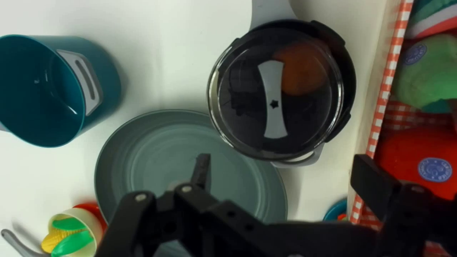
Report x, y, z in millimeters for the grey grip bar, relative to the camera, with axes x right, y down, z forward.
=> (36, -21, 216)
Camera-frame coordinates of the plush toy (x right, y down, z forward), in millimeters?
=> (59, -48, 210)
